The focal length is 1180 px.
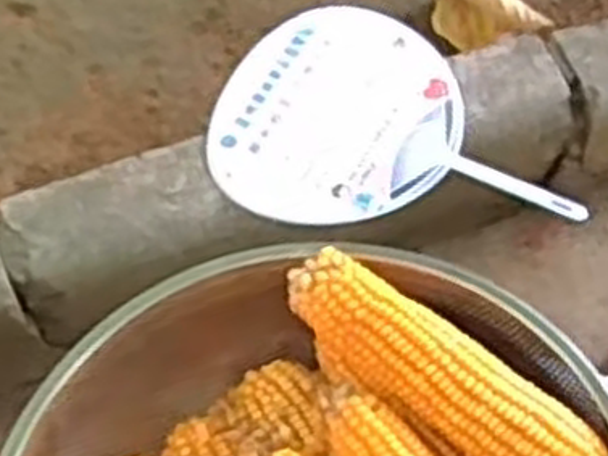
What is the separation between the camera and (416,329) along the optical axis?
56.7cm

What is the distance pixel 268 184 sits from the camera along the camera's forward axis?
967 mm

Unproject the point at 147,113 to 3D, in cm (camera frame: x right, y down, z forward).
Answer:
(-14.5, -10.6, 112.3)

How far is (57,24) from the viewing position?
46.61 inches

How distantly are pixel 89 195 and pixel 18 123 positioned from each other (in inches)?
7.86

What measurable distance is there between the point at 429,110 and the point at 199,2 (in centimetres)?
30.2

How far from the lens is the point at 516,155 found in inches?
39.97

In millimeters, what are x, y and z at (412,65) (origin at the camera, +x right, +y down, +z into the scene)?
(93, -139, 1025)

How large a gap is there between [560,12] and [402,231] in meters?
0.310

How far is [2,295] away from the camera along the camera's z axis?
929 mm

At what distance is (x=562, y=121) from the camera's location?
40.44 inches

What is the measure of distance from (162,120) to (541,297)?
0.386 metres

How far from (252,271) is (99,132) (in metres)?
0.541

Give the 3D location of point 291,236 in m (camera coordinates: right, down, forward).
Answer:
(-0.010, 0.007, 0.963)

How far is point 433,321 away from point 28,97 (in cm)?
67.6

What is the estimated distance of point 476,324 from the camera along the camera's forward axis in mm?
593

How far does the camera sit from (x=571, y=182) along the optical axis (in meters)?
1.075

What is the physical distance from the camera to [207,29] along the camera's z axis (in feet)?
3.837
